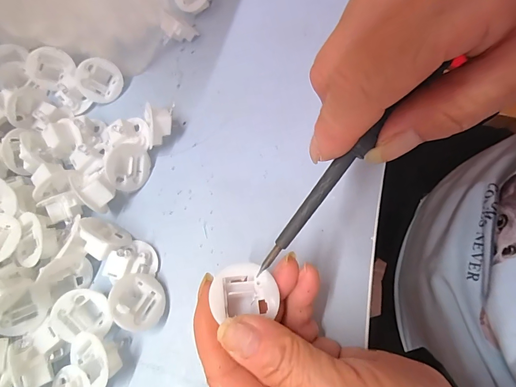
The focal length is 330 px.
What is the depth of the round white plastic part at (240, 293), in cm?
15.9
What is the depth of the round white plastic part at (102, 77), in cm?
26.2
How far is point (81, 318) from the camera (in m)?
0.18
